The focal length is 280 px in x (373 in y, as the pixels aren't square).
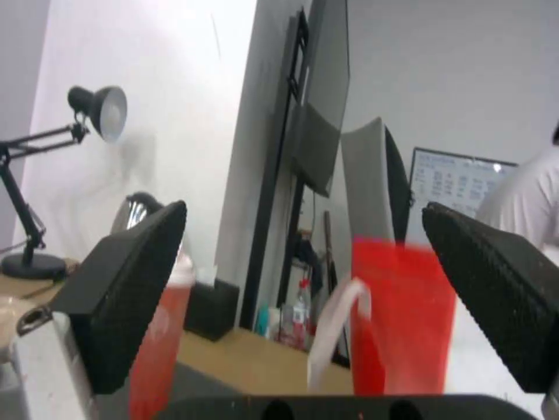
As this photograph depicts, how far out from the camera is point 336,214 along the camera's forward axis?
2.92 metres

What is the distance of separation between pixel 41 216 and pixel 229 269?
2.538ft

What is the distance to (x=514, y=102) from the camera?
2417 mm

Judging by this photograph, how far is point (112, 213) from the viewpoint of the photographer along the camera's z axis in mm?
1009

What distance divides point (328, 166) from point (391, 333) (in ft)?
3.88

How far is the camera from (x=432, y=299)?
218mm

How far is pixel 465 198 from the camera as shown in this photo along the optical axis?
7.824ft

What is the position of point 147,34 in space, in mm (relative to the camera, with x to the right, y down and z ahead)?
(-474, -471, 999)

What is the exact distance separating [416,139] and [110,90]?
2.52m

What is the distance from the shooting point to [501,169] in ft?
7.70

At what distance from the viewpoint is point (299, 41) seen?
100.3cm

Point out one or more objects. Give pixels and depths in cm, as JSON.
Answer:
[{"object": "white domed lid", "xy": [183, 273], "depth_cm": 43.1}, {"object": "takeout bag", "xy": [402, 315], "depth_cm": 24.1}]

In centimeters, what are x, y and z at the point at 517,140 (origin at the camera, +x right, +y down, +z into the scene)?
(201.9, -45.1, 238.8)

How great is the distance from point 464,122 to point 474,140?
0.470 feet

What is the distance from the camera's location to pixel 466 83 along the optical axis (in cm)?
253.3

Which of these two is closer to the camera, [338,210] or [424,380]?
[424,380]

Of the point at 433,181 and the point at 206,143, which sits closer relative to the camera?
the point at 206,143

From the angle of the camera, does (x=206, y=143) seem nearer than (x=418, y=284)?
No
